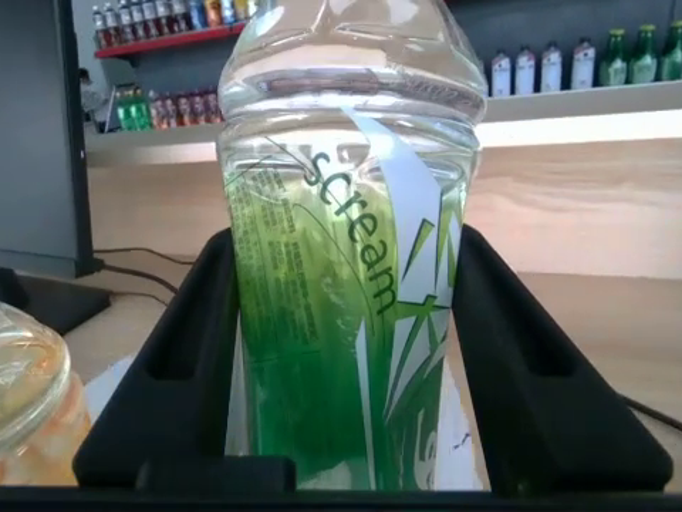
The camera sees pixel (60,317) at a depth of 465 millimeters.
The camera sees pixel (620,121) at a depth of 334 millimeters.
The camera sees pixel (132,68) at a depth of 2160 millimeters.
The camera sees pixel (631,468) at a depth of 69 millimeters.
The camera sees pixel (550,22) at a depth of 1756 millimeters.
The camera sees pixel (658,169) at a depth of 395 millimeters.
